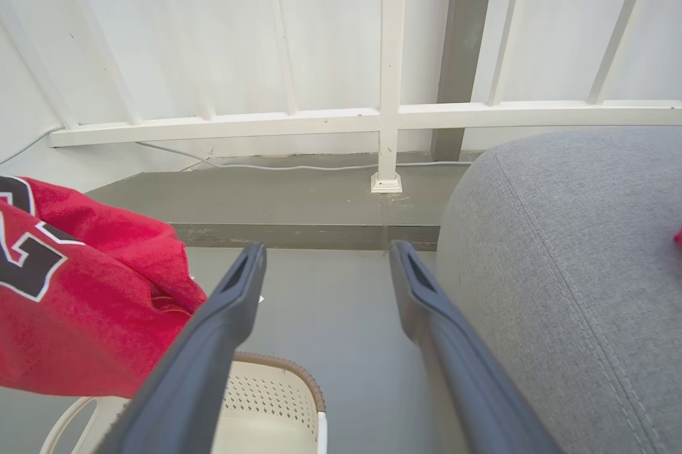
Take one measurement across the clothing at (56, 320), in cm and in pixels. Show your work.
Actual size ≈ 14.5 cm
Endpoints: (46, 393), (76, 191)
Apparent size = √((76 − 46)² + (393 − 191)²) = 204 px
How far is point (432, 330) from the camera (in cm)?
7.4
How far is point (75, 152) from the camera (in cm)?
81.2
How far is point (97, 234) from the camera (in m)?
0.230
